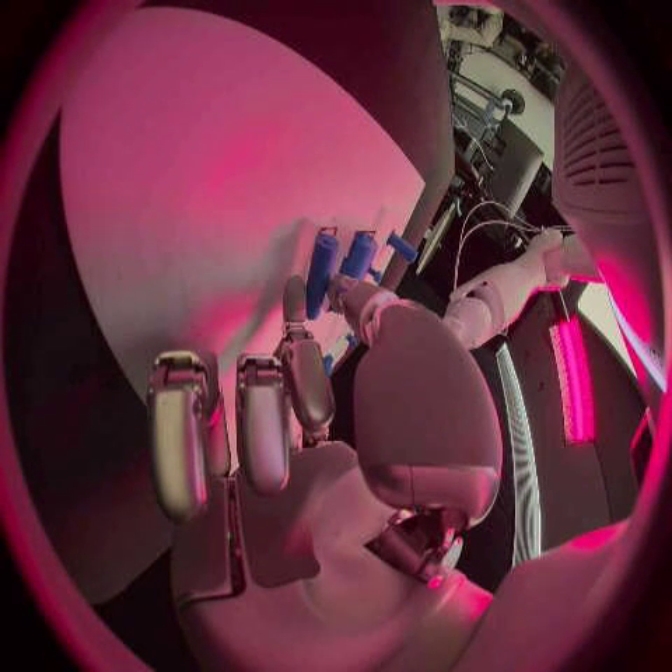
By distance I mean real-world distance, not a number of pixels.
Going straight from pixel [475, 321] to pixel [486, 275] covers 104 mm.
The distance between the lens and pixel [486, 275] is 337 mm.
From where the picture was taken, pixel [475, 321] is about 323 mm away.
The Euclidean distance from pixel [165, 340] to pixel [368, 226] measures 192 mm.
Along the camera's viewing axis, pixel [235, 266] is 88 mm out.
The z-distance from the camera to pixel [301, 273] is 138 mm.
